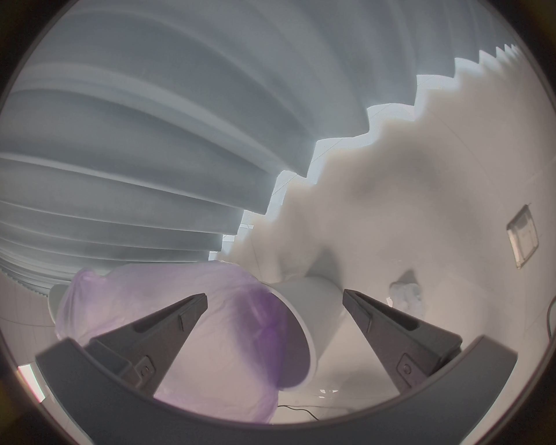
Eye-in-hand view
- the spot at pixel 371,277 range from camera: 0.331m.
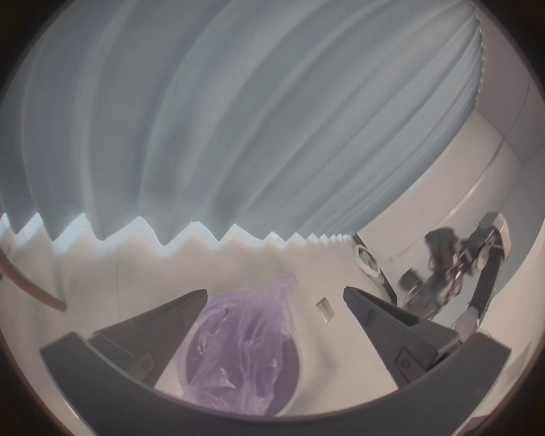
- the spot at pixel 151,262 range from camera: 0.371m.
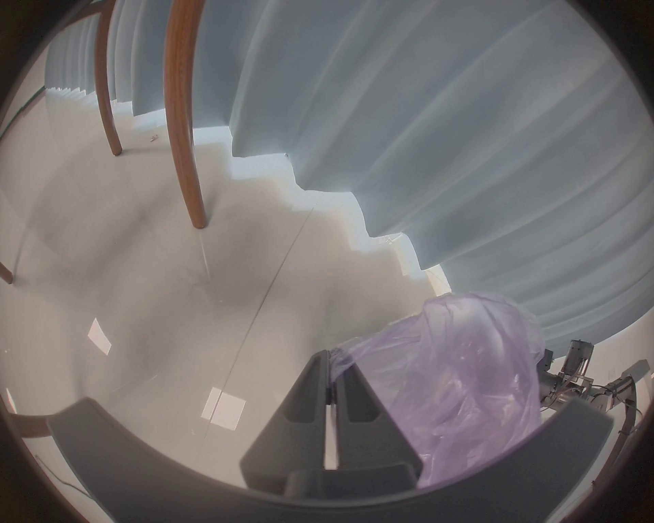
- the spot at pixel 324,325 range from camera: 0.324m.
